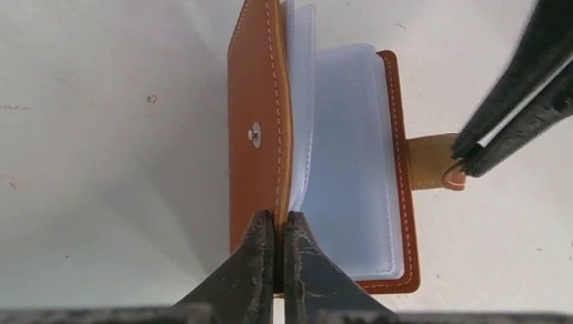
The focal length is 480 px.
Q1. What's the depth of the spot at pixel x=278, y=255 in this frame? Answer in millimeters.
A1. 116 millimeters

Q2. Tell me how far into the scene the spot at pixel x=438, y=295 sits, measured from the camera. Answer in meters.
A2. 0.227 meters

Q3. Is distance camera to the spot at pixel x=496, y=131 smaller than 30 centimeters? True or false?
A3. True

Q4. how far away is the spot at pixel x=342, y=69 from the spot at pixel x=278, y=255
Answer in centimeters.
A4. 9.8 centimeters

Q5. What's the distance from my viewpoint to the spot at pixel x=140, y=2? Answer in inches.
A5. 8.8 inches

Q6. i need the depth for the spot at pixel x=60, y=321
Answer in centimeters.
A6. 3.4 centimeters

